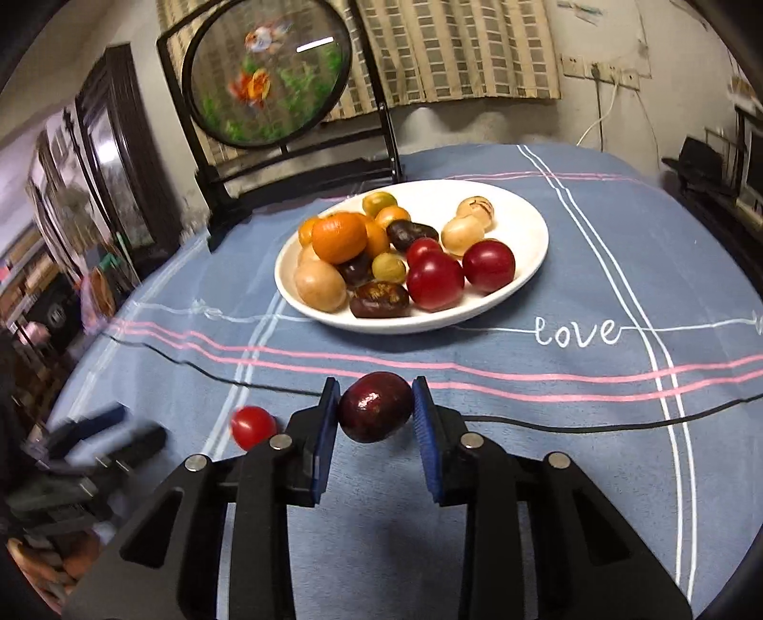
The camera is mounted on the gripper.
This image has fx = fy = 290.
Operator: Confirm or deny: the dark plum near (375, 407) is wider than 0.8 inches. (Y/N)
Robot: Y
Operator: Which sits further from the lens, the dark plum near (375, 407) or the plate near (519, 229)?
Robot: The plate is further.
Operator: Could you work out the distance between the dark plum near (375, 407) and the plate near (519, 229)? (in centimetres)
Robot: I'd say 22.3 centimetres.
